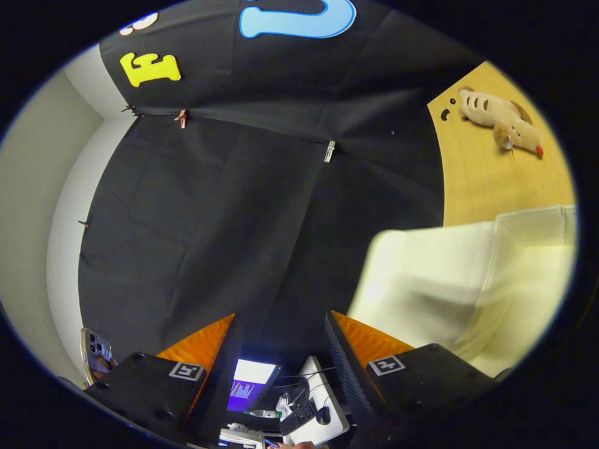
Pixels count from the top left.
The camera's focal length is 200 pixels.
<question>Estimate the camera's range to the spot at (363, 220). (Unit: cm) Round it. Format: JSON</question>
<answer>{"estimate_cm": 73}</answer>
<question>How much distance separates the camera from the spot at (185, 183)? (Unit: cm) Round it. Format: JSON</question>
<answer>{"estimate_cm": 74}</answer>
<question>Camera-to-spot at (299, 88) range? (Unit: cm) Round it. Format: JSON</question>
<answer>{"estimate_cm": 59}</answer>
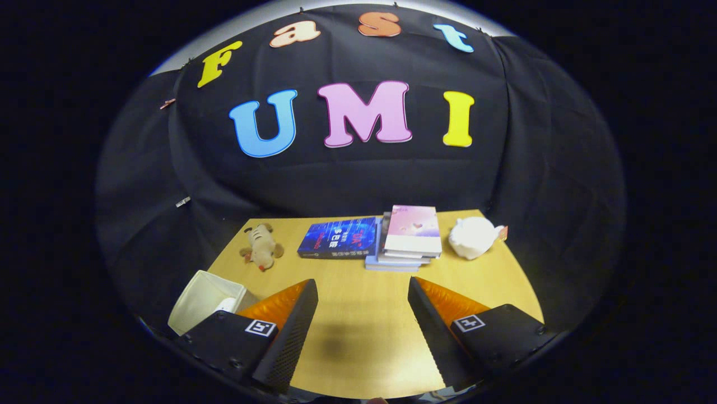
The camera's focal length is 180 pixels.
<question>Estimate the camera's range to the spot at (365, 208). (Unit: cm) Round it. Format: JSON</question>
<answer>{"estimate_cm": 86}</answer>
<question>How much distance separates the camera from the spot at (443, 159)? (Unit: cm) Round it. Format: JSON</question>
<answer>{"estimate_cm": 74}</answer>
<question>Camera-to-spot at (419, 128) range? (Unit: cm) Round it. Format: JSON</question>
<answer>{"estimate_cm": 66}</answer>
